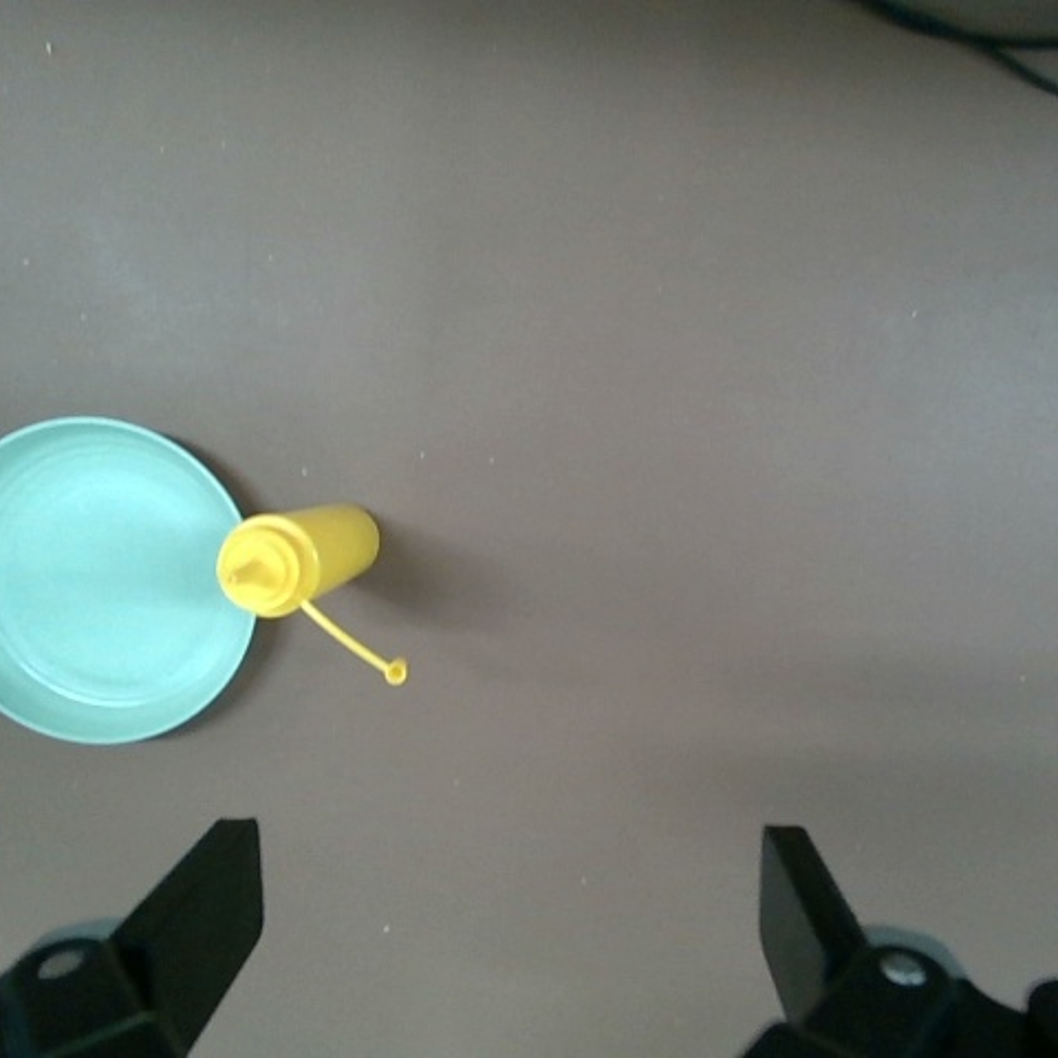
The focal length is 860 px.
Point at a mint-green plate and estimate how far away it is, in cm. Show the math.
Position in the image: (87, 618)
Endpoints: (90, 419), (90, 741)
Size in pixels = 741 - 419 = 322 px
Real size ≈ 19.8 cm
Depth = focal length * real size / size in pixels = 860 * 19.8 / 322 = 52.9 cm
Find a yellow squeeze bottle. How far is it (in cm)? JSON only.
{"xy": [283, 560], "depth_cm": 38.6}
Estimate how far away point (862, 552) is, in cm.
54.1
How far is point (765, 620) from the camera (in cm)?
54.4
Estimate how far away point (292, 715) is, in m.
0.547
